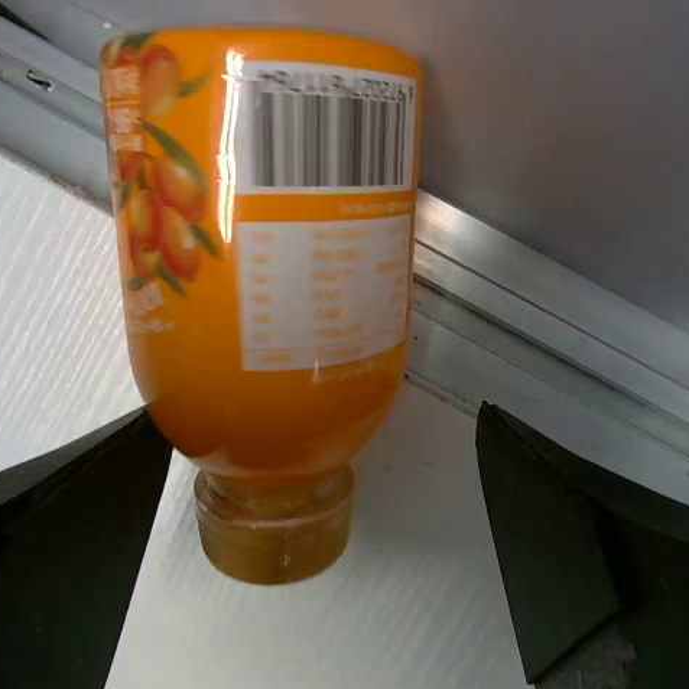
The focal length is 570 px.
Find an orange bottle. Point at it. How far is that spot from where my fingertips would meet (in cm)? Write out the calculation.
Where the fingertips would meet: pixel (324, 418), depth ~ 14.9 cm
Orange bottle: pixel (263, 145), depth ~ 9.2 cm
Forward = object depth - fingertip depth = 9.2 - 14.9 = -5.7 cm
Right of the fingertips ~ -0.8 cm
Down from the fingertips ~ -5.1 cm
Straight-line distance = sqrt(forward**2 + right**2 + down**2) = sqrt((-5.7)**2 + (-0.8)**2 + (-5.1)**2) = 7.7 cm
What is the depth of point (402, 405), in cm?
16.5
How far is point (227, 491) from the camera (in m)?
0.125
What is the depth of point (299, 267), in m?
0.099
